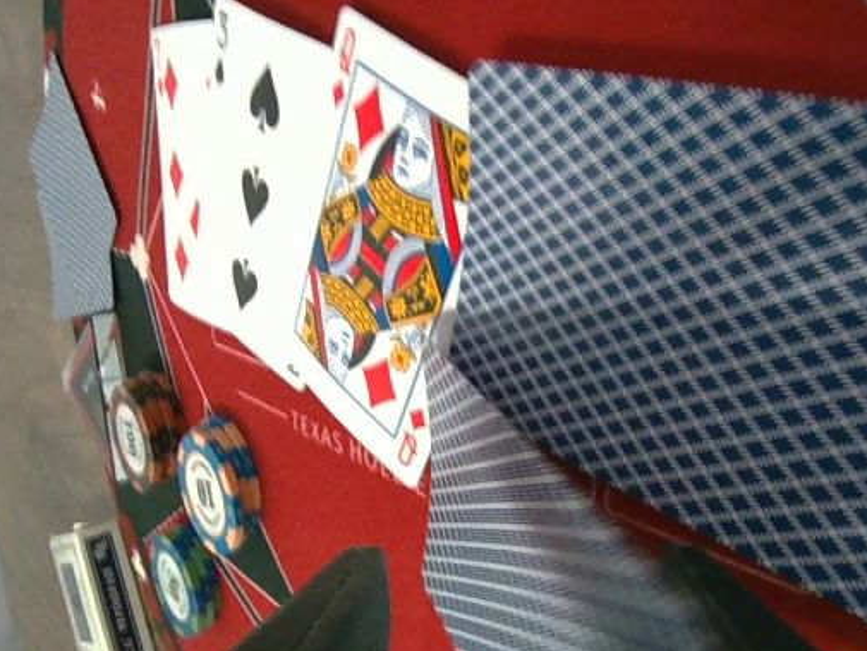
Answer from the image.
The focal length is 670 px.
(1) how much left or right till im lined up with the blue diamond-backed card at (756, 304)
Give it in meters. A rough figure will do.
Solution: right by 0.03 meters
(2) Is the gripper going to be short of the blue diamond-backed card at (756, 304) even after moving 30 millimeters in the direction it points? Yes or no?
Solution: no
